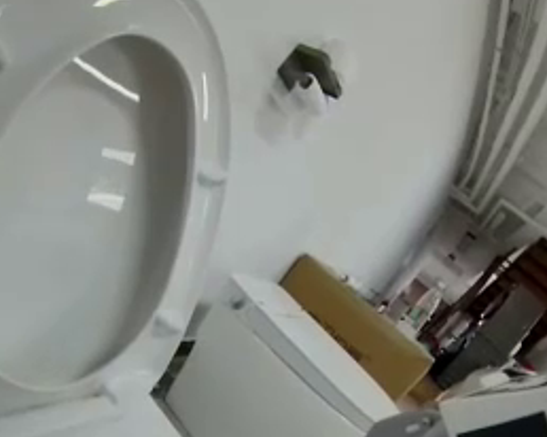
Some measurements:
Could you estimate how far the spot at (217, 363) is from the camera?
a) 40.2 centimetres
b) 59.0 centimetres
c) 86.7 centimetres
c
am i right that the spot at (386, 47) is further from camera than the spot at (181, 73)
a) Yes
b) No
a
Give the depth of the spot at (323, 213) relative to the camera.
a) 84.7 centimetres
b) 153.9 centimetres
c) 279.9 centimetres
b
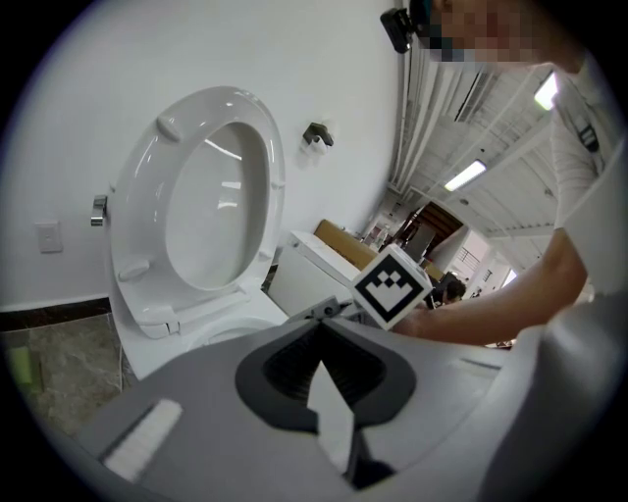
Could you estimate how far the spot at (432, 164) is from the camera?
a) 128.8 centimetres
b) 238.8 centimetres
b
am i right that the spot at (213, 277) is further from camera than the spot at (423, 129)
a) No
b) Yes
a
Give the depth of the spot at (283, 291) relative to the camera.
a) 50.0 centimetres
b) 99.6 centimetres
b
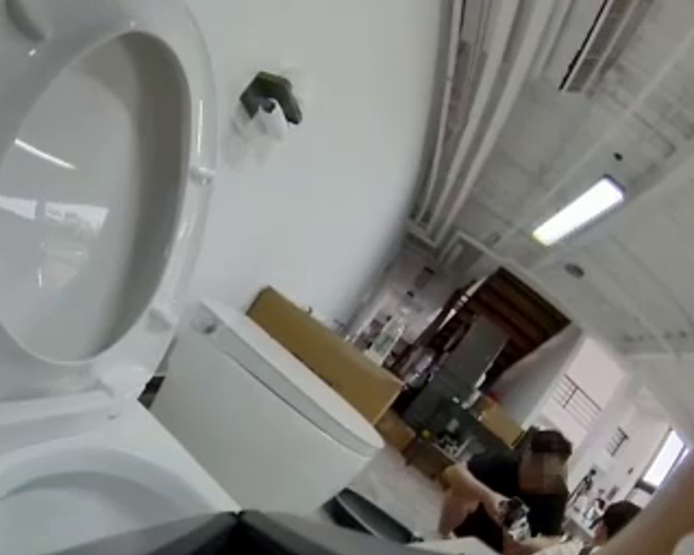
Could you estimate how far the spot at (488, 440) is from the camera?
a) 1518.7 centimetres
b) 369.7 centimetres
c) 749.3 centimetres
b
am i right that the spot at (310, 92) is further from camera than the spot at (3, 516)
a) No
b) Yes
b
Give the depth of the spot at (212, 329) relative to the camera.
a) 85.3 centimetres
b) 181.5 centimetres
a
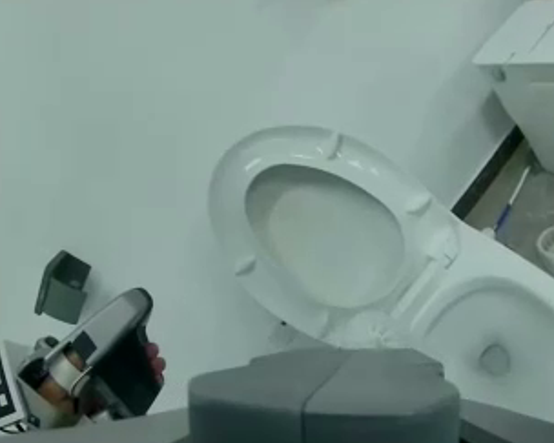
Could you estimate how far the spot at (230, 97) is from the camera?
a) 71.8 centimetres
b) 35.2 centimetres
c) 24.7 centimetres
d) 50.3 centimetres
a
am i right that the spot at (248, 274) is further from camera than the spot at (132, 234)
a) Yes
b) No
b
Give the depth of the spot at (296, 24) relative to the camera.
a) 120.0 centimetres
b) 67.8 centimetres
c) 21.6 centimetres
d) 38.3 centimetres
b
